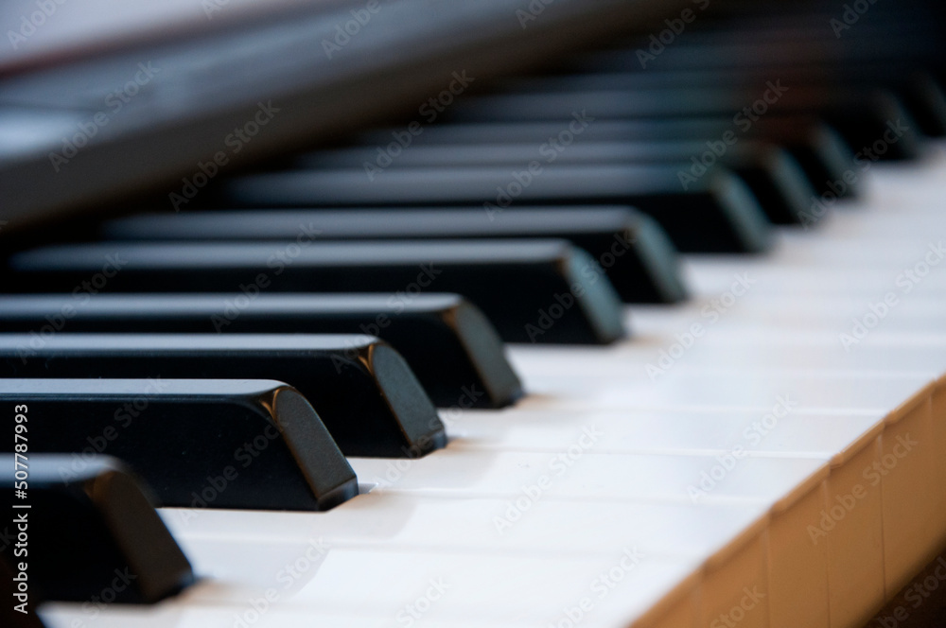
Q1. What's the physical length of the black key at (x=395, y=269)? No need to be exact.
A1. It's about 8 centimeters long.

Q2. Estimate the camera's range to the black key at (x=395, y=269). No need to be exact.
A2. Somewhere near 28 centimeters.

